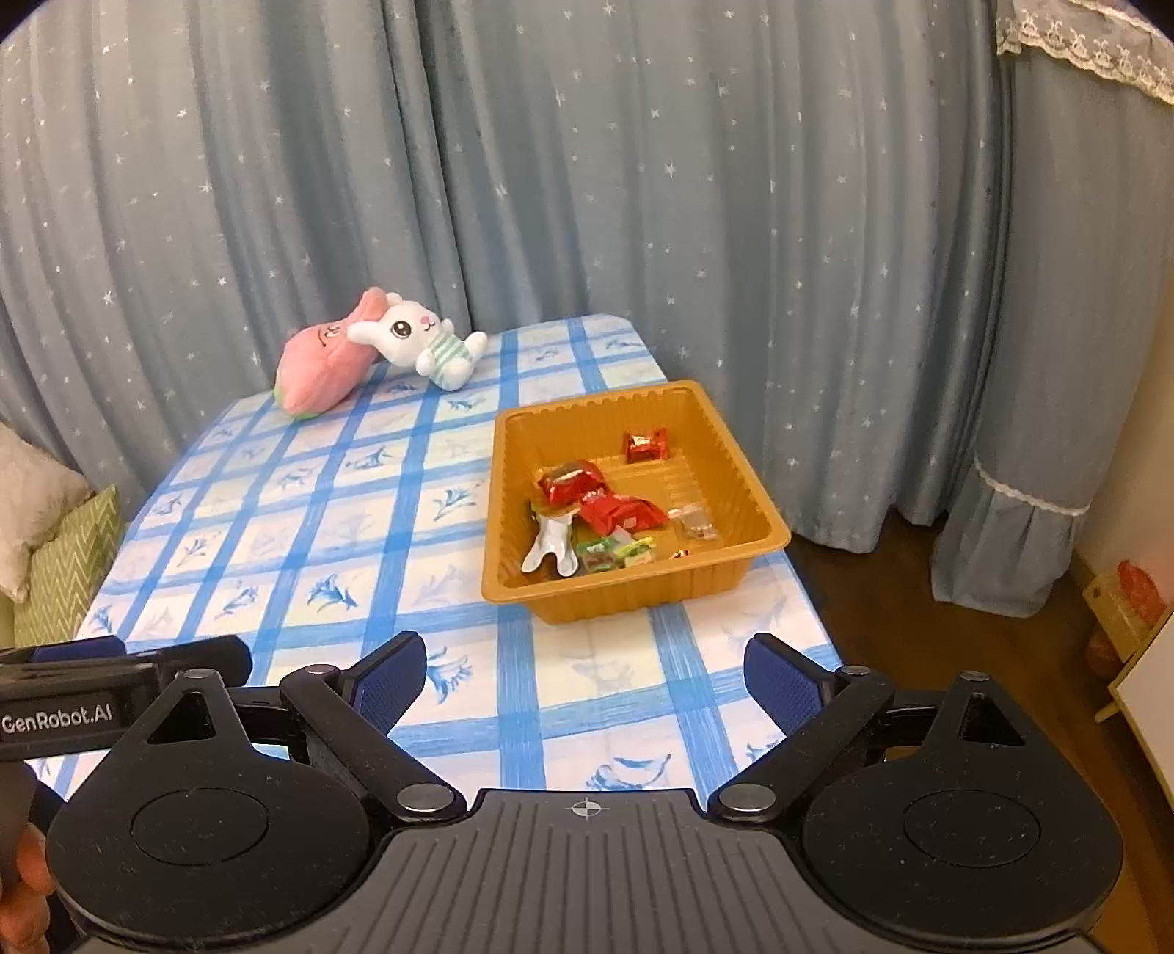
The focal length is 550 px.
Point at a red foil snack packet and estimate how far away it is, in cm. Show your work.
Pixel: (605, 511)
Endpoints: (580, 508), (662, 525)
Apparent size = √((662 - 580)² + (525 - 508)²) = 84 px
Actual size ≈ 7.3 cm
Depth = focal length · actual size / apparent size = 550 · 7.3 / 84 = 47.8 cm
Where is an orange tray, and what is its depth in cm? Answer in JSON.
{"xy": [706, 468], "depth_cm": 50.3}
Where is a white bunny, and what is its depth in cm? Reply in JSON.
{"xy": [409, 336], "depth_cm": 71.0}
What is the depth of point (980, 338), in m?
1.050
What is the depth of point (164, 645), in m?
0.435
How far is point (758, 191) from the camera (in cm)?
92.0
